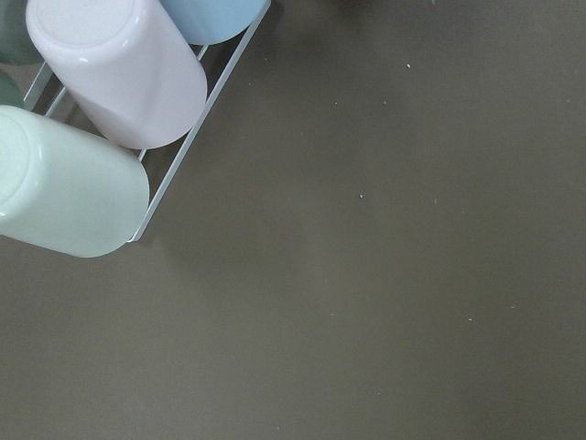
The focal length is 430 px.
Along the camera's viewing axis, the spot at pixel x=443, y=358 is 35 cm out.
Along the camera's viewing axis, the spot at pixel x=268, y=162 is 34 cm out.
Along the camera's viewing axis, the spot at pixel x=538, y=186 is 34 cm out.
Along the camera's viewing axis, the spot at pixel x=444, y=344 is 35 cm out.
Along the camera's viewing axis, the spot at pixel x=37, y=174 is 19 cm out.
